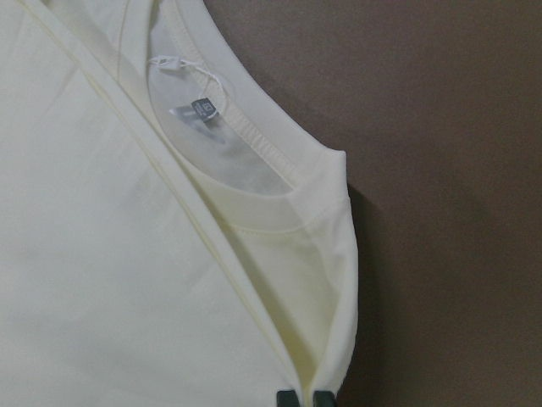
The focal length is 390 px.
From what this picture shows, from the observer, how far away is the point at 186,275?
0.271 m

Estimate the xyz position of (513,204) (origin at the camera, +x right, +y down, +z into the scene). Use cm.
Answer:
(12.1, 0.1, 19.6)

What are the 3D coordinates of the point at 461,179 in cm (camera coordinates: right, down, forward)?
(9.8, -1.2, 20.2)

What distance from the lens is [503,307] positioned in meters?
0.194

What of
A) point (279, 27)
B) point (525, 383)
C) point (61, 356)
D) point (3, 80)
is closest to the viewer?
point (525, 383)

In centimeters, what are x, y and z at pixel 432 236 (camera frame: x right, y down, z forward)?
(8.3, 1.8, 20.4)

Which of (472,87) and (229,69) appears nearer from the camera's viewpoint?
(472,87)

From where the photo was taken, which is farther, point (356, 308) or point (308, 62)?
point (308, 62)

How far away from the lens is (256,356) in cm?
23.4

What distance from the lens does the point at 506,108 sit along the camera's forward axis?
7.84 inches

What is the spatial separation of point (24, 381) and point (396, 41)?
36.3cm

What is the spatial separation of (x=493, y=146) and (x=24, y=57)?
11.90 inches

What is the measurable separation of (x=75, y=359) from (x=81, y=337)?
0.018 m

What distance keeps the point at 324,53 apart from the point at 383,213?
0.096m

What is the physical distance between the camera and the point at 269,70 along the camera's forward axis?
23.1 centimetres

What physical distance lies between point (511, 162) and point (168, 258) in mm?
220

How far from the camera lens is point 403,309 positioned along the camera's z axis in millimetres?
205

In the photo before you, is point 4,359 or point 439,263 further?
point 4,359

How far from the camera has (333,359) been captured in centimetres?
17.8

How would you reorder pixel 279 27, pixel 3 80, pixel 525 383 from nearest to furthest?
pixel 525 383
pixel 279 27
pixel 3 80

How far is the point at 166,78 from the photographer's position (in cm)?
26.4

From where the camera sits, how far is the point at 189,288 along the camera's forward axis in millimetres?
269

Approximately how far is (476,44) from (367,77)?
5.7cm
